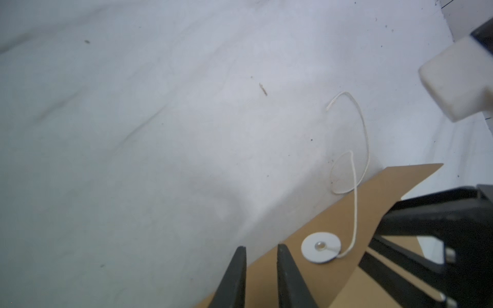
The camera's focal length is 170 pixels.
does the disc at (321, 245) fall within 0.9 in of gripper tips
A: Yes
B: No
B
